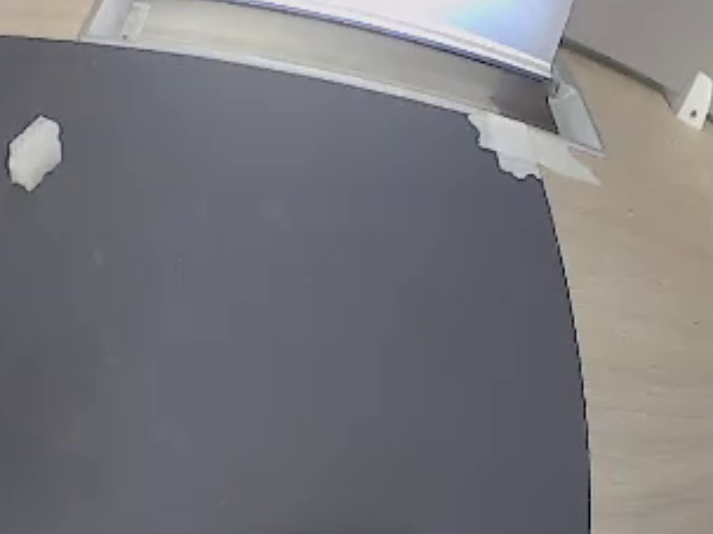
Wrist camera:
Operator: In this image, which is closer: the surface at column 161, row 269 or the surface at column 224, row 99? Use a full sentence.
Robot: Of the surface at column 161, row 269 and the surface at column 224, row 99, the one in front from the camera's view is the surface at column 161, row 269.
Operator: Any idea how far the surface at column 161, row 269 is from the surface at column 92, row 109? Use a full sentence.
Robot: Measured in 3D, the distance from the surface at column 161, row 269 to the surface at column 92, row 109 is 10.3 centimetres.
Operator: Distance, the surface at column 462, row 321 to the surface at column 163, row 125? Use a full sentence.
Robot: The distance from the surface at column 462, row 321 to the surface at column 163, row 125 is 17.1 centimetres.
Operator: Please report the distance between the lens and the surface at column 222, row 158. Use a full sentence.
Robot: The surface at column 222, row 158 lies at roughly 31.2 centimetres from the camera.
